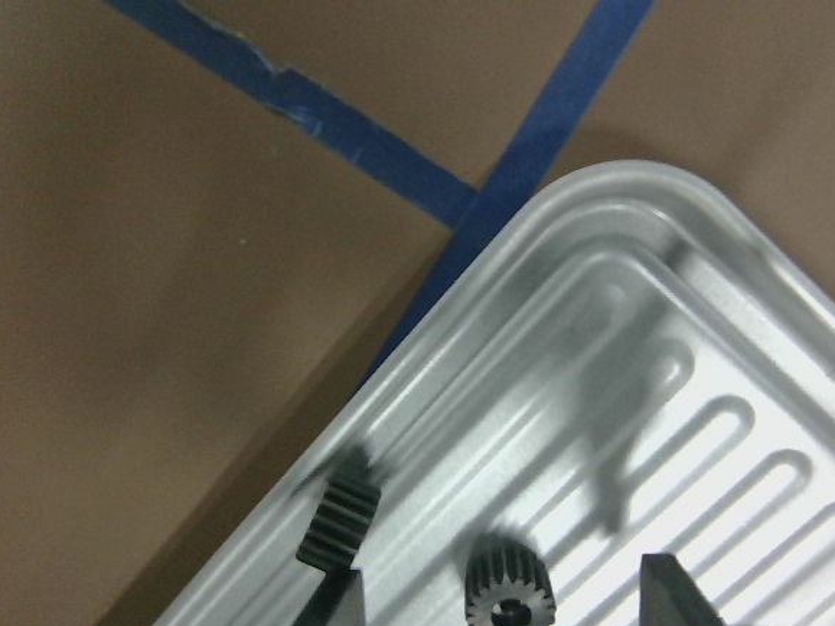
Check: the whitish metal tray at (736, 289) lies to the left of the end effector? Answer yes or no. no
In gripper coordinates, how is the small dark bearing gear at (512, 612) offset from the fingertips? 0.4 cm to the right, 0.7 cm down and 0.1 cm forward
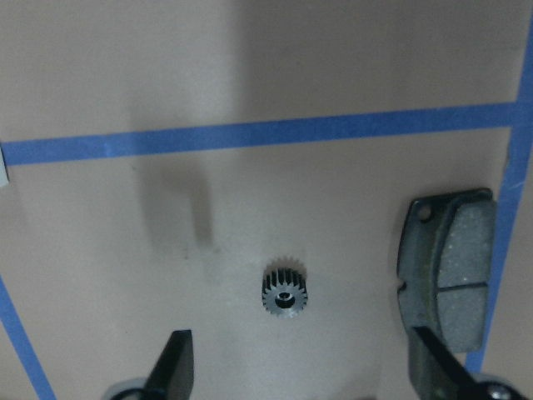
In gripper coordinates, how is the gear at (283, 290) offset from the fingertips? 0.6 cm to the left, 1.4 cm up and 2.0 cm forward
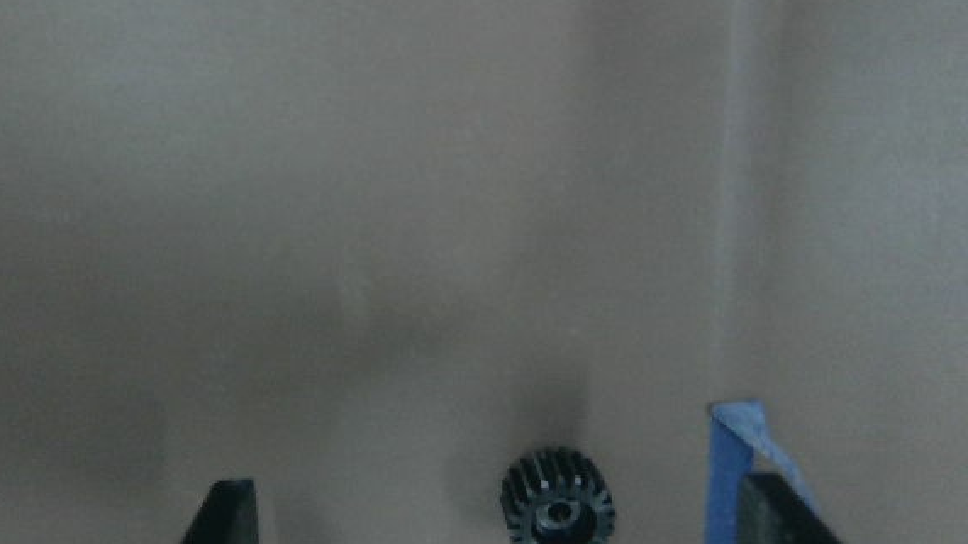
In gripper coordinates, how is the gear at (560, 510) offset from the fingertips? 1.5 cm to the right, 0.5 cm down and 0.2 cm forward
